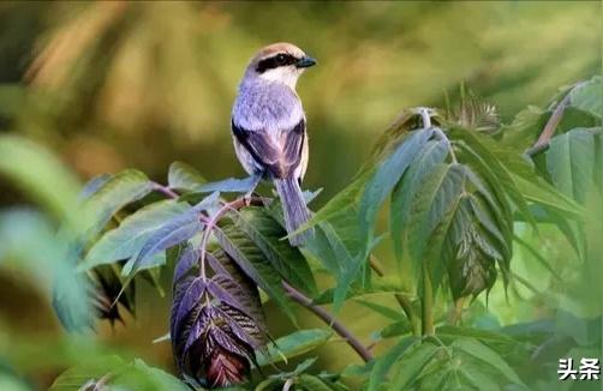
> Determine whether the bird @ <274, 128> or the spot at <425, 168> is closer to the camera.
The spot at <425, 168>
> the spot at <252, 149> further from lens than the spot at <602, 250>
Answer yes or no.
Yes
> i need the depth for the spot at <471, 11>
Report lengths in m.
2.60 metres
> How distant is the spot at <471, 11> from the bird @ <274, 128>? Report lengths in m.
0.86 metres
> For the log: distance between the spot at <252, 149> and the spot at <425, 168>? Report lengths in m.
0.48 metres
